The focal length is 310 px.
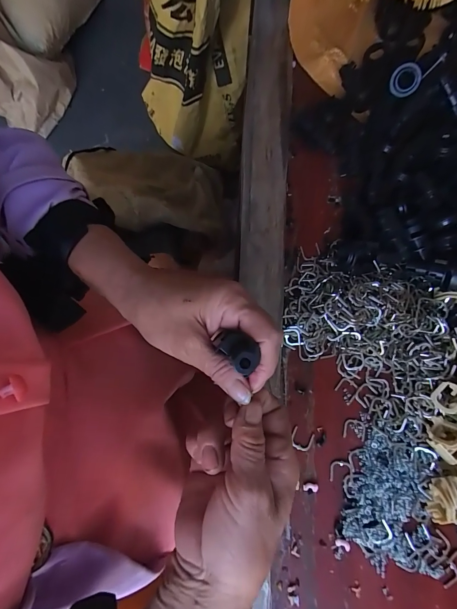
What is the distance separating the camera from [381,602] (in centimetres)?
24.8

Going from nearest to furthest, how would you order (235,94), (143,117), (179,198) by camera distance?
(179,198) → (235,94) → (143,117)

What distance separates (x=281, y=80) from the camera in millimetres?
329

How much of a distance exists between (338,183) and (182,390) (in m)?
0.299

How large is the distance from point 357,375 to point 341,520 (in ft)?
0.393

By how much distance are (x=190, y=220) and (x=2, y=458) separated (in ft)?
1.631

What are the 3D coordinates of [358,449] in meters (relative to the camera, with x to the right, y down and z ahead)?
(0.112, 0.125, 0.271)

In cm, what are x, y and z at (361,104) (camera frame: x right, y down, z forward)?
(14.4, -21.7, 33.9)

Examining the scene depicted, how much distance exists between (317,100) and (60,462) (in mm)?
421

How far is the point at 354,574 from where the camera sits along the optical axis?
251 millimetres

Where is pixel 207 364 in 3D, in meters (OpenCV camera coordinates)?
(-0.013, 0.037, 0.191)

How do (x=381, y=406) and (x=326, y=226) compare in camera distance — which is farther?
(x=326, y=226)

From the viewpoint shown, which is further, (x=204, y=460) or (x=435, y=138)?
(x=435, y=138)

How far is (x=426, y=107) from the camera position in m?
0.309

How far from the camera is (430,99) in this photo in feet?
1.029

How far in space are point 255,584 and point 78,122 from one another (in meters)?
1.621

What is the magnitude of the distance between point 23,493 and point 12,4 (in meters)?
1.589

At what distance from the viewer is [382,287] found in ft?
0.933

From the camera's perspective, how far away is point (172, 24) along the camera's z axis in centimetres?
83.1

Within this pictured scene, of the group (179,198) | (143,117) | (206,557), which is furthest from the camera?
(143,117)

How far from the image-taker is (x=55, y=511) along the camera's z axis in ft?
0.715

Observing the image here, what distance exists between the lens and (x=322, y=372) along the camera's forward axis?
285 millimetres

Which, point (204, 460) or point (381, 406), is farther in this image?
point (381, 406)
